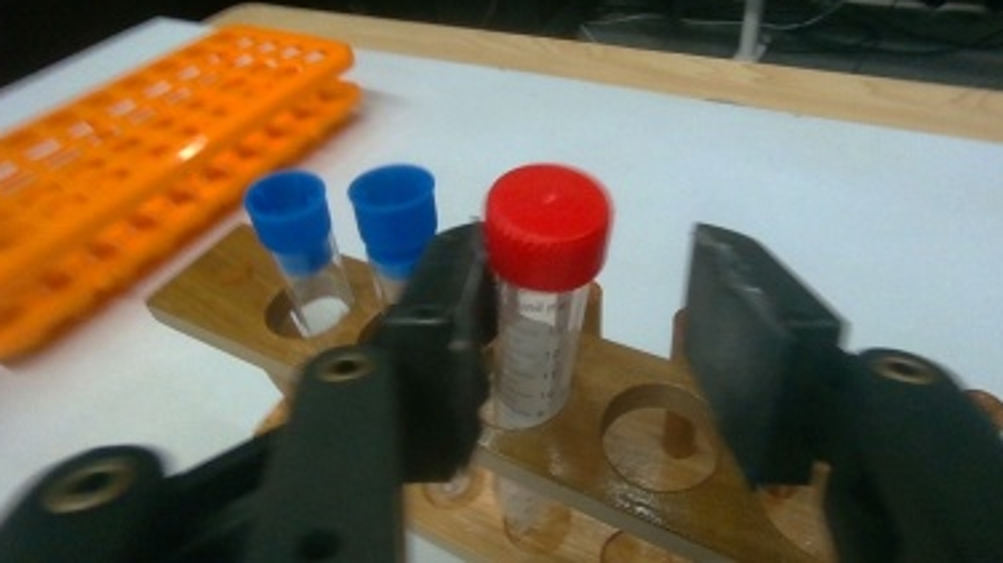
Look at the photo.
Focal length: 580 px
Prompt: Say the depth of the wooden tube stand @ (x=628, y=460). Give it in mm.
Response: Roughly 111 millimeters.

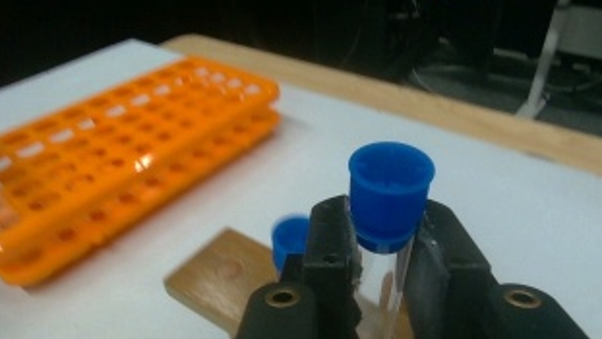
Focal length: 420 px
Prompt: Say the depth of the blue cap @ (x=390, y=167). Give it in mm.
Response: Roughly 71 millimeters.

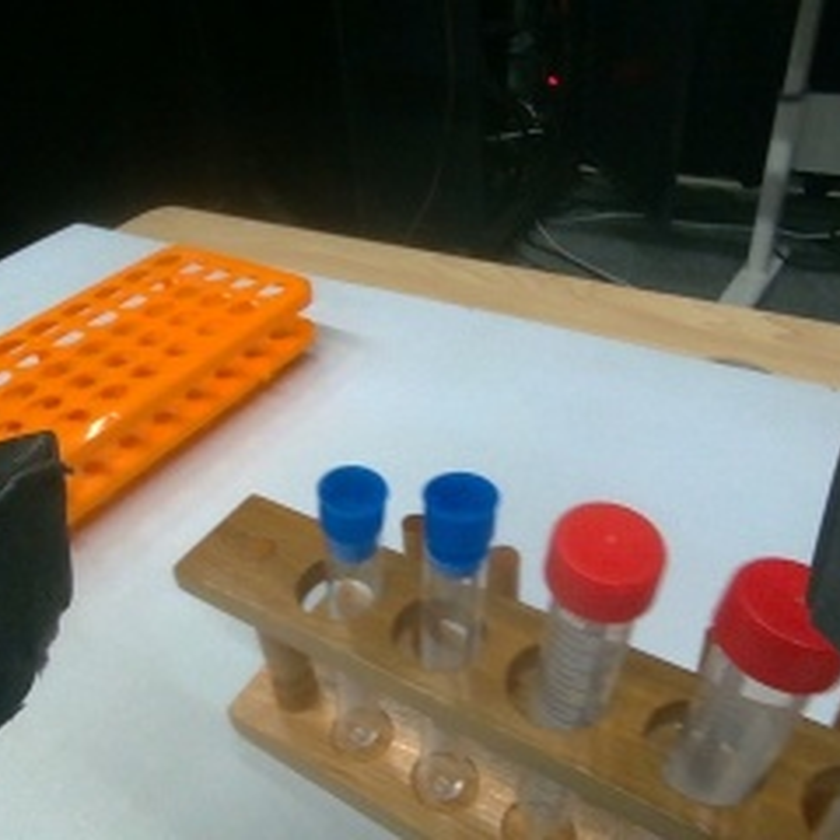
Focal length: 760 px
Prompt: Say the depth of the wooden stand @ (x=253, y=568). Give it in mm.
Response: Roughly 205 millimeters.

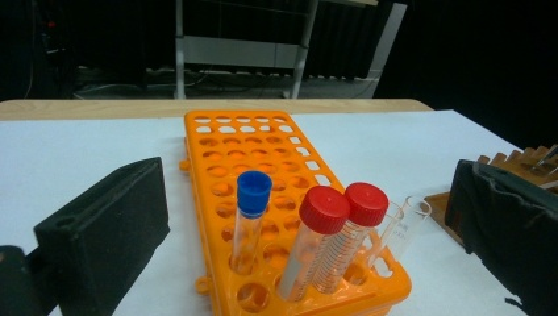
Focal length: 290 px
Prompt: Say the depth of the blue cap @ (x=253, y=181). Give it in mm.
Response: Roughly 137 millimeters.

